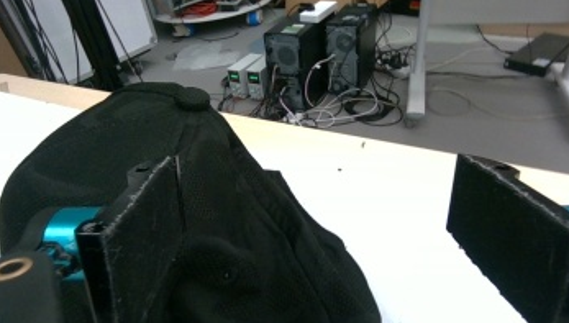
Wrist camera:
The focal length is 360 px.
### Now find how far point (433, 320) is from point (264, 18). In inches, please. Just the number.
116.6

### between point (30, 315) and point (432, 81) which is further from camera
point (432, 81)

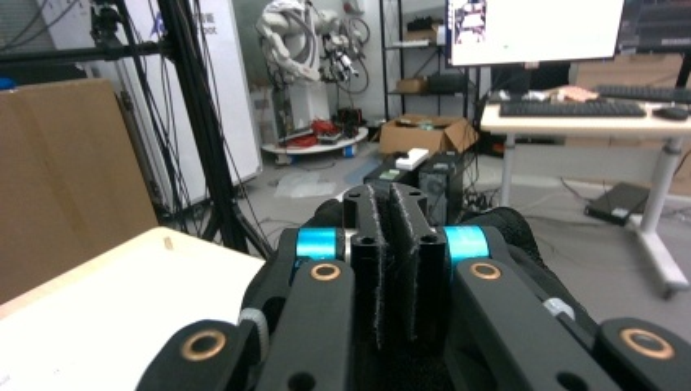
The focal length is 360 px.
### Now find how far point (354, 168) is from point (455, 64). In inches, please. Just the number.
54.1

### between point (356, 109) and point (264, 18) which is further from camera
point (356, 109)

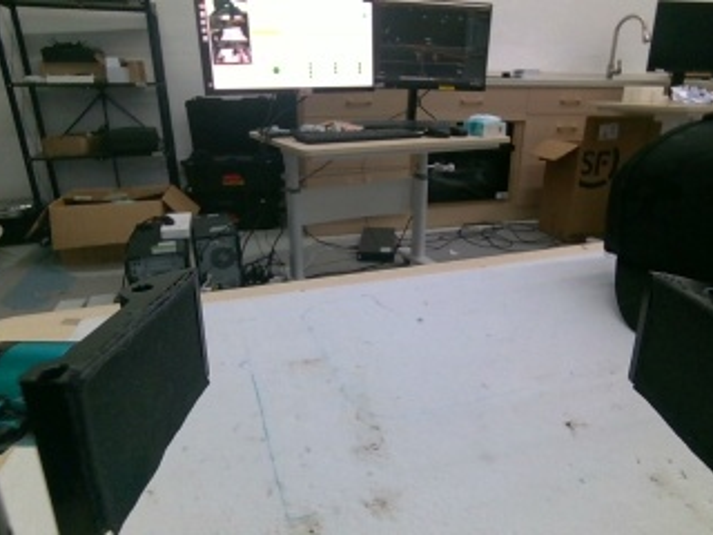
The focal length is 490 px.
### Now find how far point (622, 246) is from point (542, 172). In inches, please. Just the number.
107.7

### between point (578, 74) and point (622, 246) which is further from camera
point (578, 74)

